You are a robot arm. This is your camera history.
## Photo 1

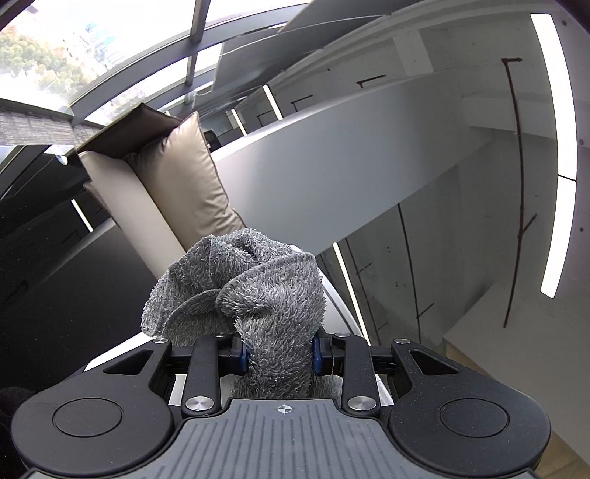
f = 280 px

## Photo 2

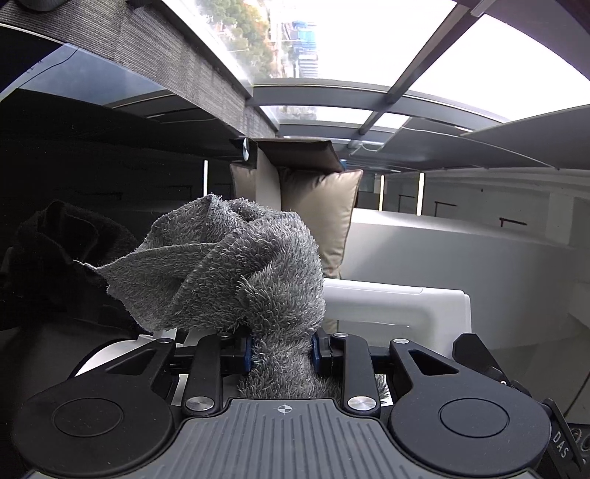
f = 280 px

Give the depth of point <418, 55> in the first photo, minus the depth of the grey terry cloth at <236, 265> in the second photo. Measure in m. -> 2.39 m
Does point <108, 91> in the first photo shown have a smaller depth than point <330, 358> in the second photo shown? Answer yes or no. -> No
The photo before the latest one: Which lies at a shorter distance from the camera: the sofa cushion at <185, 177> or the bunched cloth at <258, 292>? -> The bunched cloth
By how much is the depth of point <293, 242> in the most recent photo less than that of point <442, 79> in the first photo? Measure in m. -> 2.16 m
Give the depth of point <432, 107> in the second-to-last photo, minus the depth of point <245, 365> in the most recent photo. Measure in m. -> 2.28 m
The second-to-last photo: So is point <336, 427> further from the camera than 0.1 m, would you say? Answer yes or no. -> No
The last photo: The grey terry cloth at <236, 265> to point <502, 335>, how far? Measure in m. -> 3.20 m
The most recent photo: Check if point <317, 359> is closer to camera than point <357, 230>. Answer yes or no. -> Yes
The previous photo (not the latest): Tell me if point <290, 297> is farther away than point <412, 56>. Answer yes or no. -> No
